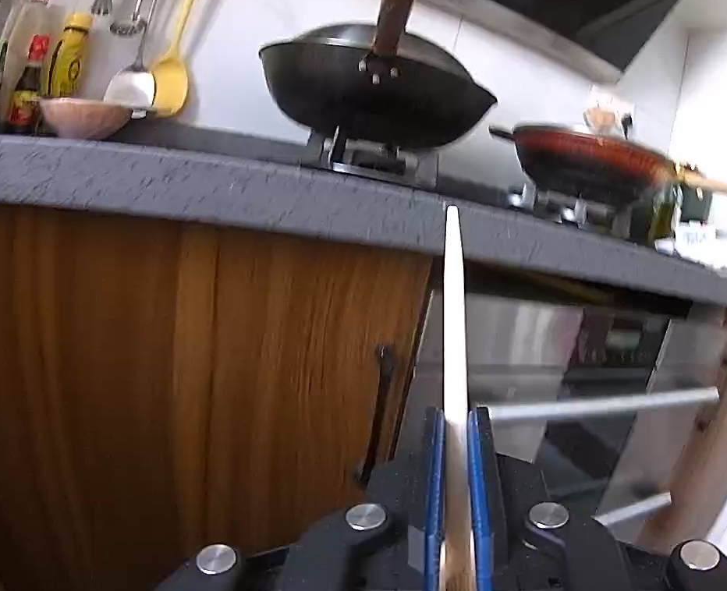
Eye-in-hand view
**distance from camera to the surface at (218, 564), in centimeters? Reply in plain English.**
The photo places the surface at (218, 564) at a depth of 6.9 cm.

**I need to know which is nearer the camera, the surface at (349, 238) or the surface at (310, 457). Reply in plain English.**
Of the surface at (349, 238) and the surface at (310, 457), nearest the camera position is the surface at (349, 238).

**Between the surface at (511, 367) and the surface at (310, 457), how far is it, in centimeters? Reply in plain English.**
Taking depth into account, the surface at (310, 457) and the surface at (511, 367) are 22.7 cm apart.

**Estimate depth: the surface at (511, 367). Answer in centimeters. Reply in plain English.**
The distance from the camera to the surface at (511, 367) is 48.6 cm.

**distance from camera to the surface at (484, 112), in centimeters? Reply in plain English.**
Seen from the camera, the surface at (484, 112) lies at a depth of 64.0 cm.

